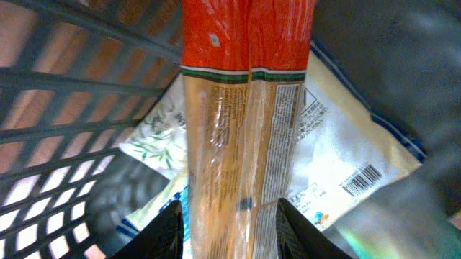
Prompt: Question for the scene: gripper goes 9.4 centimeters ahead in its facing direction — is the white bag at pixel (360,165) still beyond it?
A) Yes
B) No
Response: B)

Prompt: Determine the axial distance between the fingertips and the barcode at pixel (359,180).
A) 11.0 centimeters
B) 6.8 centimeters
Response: B)

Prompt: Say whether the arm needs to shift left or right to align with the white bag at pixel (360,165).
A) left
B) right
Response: B)

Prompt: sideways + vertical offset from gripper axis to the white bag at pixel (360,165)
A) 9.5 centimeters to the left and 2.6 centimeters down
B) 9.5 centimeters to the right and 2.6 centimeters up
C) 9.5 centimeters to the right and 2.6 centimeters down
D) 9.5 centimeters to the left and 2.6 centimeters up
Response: C)

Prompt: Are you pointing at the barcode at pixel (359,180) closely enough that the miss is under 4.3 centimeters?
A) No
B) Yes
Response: A)

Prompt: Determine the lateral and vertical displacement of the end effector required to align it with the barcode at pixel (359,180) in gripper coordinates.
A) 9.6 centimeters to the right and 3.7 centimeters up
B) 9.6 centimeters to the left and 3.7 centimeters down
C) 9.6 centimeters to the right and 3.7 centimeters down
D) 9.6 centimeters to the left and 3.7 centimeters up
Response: C)

